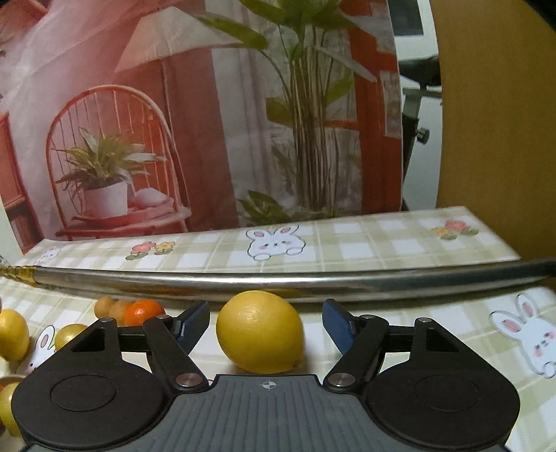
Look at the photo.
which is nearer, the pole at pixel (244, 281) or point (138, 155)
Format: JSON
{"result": "pole at pixel (244, 281)"}
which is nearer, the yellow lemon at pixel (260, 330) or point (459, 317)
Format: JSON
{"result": "yellow lemon at pixel (260, 330)"}
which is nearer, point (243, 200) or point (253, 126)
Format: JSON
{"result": "point (253, 126)"}
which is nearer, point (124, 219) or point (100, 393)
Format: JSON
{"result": "point (100, 393)"}
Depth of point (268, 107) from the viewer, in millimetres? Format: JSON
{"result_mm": 494}
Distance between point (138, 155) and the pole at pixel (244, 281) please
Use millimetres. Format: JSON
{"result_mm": 486}
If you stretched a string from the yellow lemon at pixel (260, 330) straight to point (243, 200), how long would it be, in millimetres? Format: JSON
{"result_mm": 476}
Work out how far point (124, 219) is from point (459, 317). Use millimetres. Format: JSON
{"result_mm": 723}
